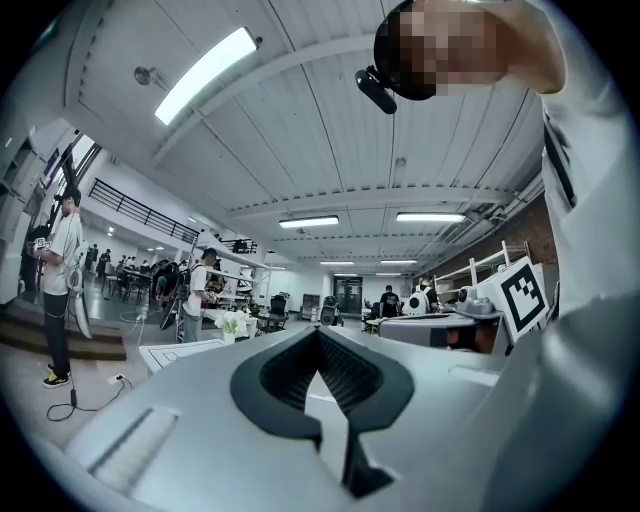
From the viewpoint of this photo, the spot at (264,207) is 291 cm away.
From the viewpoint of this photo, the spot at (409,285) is 469 cm away.
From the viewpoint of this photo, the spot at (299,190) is 250 cm away.
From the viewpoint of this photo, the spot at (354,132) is 141 cm away.
